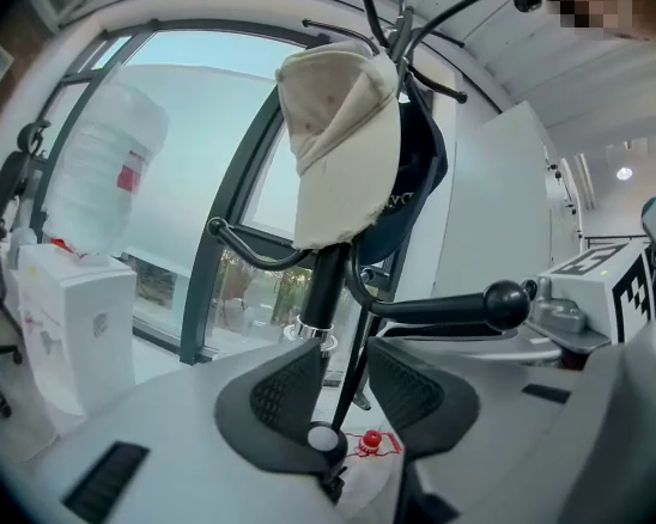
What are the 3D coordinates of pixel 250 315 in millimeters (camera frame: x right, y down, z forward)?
(-402, 278, 899)

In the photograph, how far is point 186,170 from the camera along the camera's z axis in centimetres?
73.2

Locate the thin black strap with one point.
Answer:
(350,383)

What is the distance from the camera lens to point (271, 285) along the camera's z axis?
90.6 centimetres

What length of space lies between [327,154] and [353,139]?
25 mm

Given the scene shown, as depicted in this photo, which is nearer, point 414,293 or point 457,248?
point 457,248

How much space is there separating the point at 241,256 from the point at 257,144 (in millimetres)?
848

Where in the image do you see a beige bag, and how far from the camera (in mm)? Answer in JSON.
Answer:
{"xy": [339, 139], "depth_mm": 123}

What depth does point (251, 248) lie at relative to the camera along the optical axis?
789 millimetres

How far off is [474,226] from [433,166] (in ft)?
1.870

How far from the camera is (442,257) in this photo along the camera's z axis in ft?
2.155

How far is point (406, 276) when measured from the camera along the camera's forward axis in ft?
2.809

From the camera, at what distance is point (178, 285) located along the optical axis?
75.7 cm

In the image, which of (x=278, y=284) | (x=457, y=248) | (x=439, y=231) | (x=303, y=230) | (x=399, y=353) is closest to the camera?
(x=399, y=353)

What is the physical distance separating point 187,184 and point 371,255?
100.8 cm

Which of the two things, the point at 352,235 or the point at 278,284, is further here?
the point at 278,284

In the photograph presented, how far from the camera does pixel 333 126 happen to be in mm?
120

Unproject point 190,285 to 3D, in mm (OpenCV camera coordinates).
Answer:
(-606, 108, 707)

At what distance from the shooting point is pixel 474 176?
21.66 inches
